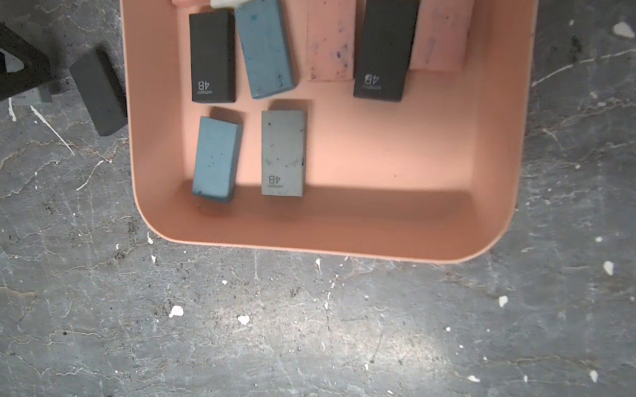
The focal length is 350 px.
I need to know: is the point at (x=52, y=190) nearer the camera than the point at (x=229, y=55) is? Answer yes or no. no
Tell me how far into the scene the storage box near (x=406, y=171) sits, measured from the camera. Measure in cm. 19.9
How far away does the point at (x=84, y=21) sit from the point where this was shot (cm)? 22.7
Give the depth of the point at (x=365, y=117) relative to the camera. Measure in cm. 19.9
Based on this photo, what's the distance between the storage box near (x=406, y=171) and the point at (x=84, y=21) (cm)? 22.6
